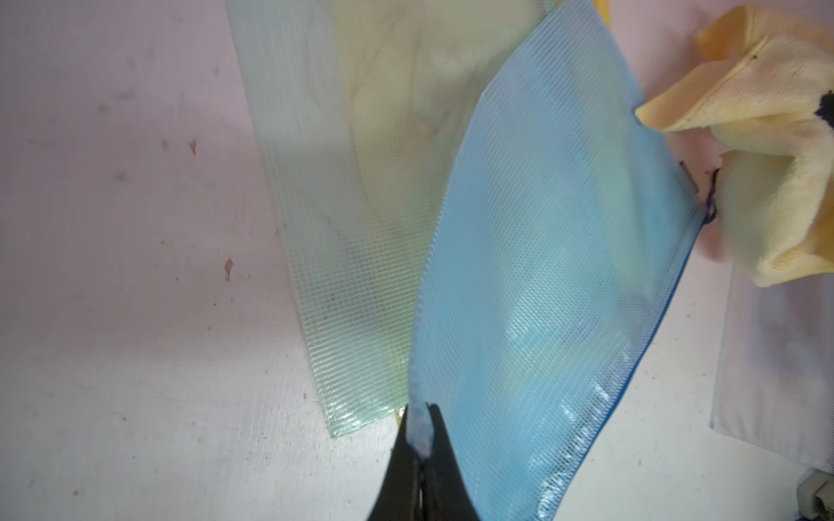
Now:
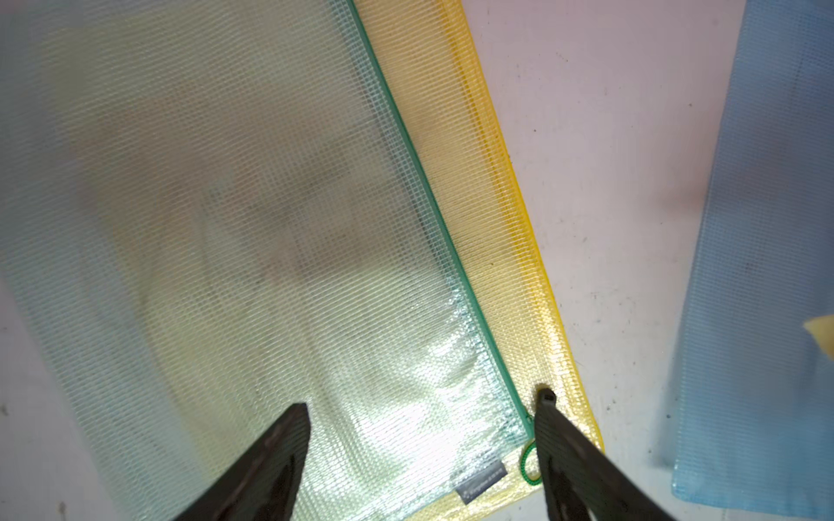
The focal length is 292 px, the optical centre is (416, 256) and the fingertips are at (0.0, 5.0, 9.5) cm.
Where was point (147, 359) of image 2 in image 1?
[345, 145]
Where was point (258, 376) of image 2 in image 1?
[433, 192]
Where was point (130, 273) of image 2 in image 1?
[347, 65]
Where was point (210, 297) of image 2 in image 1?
[409, 112]
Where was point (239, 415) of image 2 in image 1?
[412, 220]
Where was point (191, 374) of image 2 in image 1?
[380, 171]
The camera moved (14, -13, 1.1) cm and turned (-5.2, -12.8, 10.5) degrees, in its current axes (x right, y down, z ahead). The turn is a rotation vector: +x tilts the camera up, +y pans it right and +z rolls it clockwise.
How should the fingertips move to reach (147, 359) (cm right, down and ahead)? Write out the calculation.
In image 1: (345, 145)
Lens distortion: small
With the camera's turn undone = (345, 145) rotated by (5.2, 12.8, -10.5) degrees = (389, 127)
Shift in x = 389 - 147 = 242 px
Pixels from centre = 389 - 416 = -27 px
Depth = (focal length * move right - pixels from centre * move ahead) / shift = (292 * 14 - (-27) * 1.1) / 242 = (4088 - (-29.7)) / 242 = 4117.7 / 242 = 17.0 cm
Right of the camera: about -15.7 cm
Down from the camera: about 5.6 cm
Offset = (right, down, depth) - fingertips = (-15.7, 5.6, 17.0) - (0.0, 5.0, 9.5) = (-15.7, 0.6, 7.5) cm
Between the fingers? no
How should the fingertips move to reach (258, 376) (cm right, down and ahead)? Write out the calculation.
In image 1: (433, 192)
Lens distortion: small
With the camera's turn undone = (433, 192) rotated by (5.2, 12.8, -10.5) degrees = (486, 152)
Shift in x = 486 - 258 = 228 px
Pixels from centre = 486 - 416 = 70 px
Depth = (focal length * move right - pixels from centre * move ahead) / shift = (292 * 14 - 70 * 1.1) / 228 = (4088 - 77) / 228 = 4011 / 228 = 17.6 cm
Right of the camera: about -9.5 cm
Down from the camera: about 6.8 cm
Offset = (right, down, depth) - fingertips = (-9.5, 6.8, 17.6) - (0.0, 5.0, 9.5) = (-9.5, 1.8, 8.1) cm
Between the fingers? no
